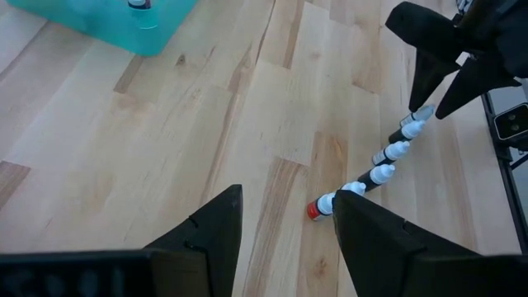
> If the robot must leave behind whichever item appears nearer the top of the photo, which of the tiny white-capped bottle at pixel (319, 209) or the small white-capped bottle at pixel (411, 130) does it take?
the tiny white-capped bottle
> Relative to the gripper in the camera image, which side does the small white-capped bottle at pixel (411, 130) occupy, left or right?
right
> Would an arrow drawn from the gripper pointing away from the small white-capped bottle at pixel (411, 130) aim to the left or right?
left
